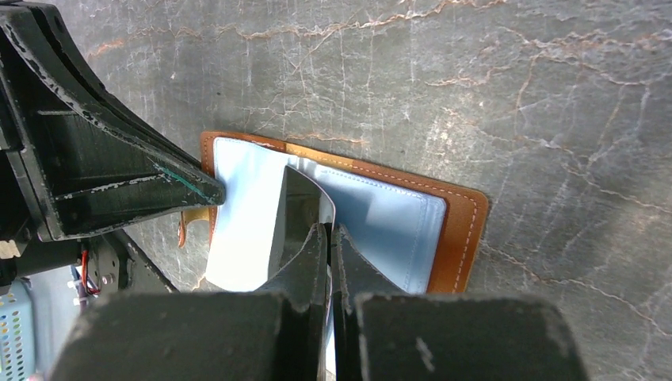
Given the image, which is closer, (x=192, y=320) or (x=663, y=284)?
(x=192, y=320)

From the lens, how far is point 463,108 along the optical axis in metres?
0.122

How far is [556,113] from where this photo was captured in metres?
0.106

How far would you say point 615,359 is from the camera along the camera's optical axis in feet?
0.348

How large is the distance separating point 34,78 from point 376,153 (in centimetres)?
14.4

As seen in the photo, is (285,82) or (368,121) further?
(285,82)

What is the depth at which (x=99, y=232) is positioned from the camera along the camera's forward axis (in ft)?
0.563

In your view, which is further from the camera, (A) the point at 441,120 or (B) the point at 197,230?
(B) the point at 197,230

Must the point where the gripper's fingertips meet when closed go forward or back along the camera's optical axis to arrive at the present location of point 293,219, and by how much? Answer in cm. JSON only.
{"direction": "forward", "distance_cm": 2.5}

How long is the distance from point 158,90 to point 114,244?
0.166 m

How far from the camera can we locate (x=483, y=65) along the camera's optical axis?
0.382 feet

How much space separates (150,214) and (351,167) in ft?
0.375

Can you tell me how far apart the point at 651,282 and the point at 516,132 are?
0.057 meters

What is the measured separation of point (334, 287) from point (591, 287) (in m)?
0.085

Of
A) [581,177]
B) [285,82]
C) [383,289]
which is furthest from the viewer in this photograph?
[285,82]

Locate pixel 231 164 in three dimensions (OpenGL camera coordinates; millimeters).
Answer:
(-60, 16, -199)

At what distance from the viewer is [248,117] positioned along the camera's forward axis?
0.193 meters

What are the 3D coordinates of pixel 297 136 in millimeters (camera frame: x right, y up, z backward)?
(-18, 28, -173)

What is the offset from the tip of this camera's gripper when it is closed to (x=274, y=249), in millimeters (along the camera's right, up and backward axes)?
(-31, -15, -40)

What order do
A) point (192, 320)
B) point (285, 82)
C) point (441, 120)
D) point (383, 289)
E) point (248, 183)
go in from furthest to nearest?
point (248, 183)
point (285, 82)
point (441, 120)
point (383, 289)
point (192, 320)

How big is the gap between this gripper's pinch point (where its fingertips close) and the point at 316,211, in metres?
0.018

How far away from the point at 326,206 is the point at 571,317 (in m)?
0.101

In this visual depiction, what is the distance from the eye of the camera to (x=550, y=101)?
4.20 inches

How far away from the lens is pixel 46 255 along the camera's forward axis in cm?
33.4

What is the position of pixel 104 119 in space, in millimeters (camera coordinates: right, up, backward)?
(-104, 33, -153)

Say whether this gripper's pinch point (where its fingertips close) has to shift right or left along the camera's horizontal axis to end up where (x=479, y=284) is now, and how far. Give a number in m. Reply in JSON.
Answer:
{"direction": "right", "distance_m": 0.056}

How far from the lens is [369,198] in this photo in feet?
0.487
